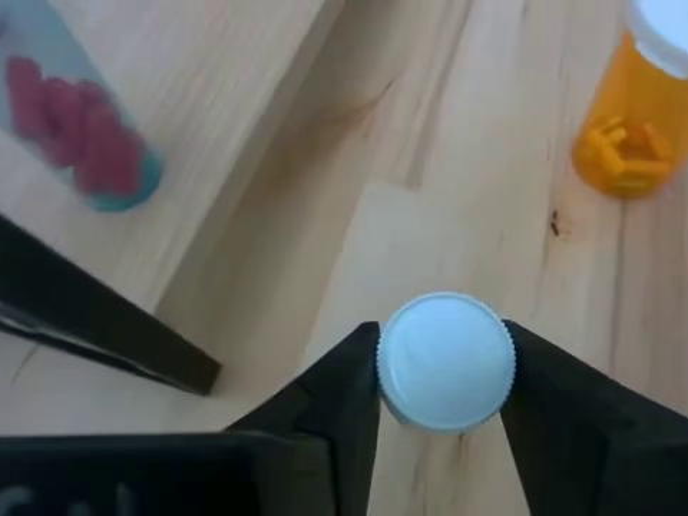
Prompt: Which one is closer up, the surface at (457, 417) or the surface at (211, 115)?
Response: the surface at (457, 417)

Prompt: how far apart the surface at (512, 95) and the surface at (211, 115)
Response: approximately 12.6 cm

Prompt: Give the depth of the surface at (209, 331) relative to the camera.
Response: approximately 15.9 cm

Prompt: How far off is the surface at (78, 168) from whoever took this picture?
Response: approximately 11.9 cm

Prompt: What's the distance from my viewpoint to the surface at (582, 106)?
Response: approximately 18.8 cm

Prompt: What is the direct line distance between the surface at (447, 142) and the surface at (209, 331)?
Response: approximately 11.5 cm

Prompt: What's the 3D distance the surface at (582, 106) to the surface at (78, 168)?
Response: approximately 18.5 cm

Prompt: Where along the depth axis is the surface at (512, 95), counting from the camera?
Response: approximately 19.5 cm

